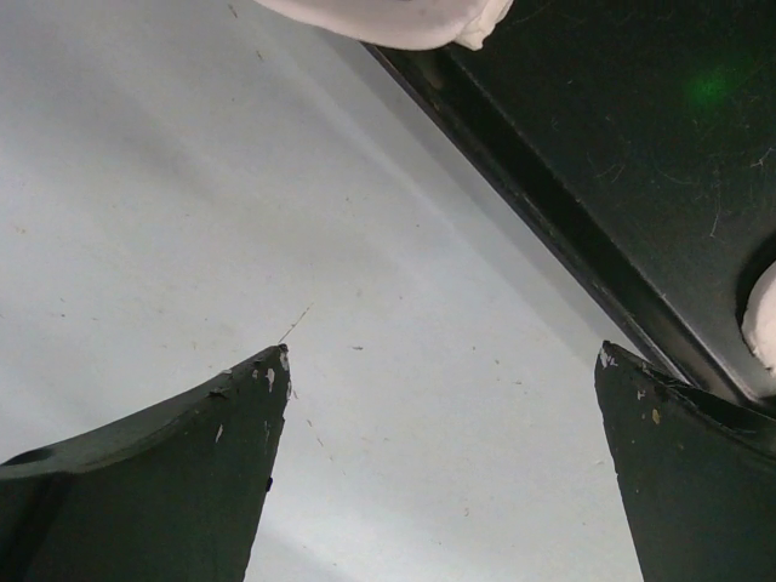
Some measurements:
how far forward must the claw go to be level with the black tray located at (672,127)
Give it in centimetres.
6.7
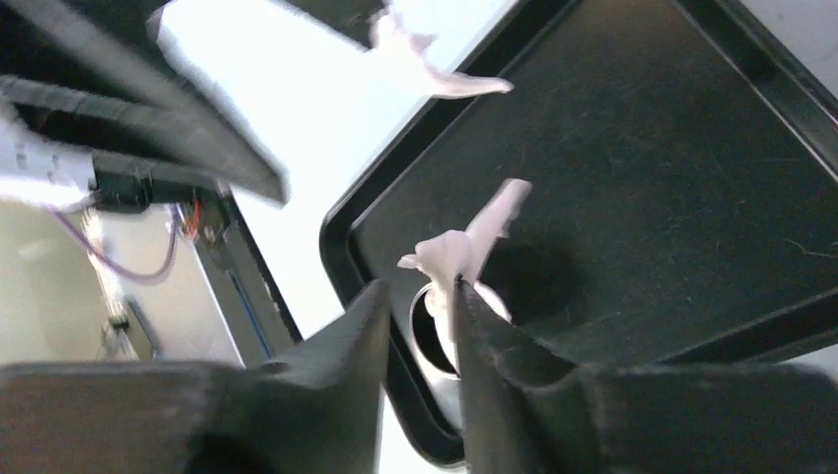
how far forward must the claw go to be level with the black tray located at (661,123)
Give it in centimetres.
12.1
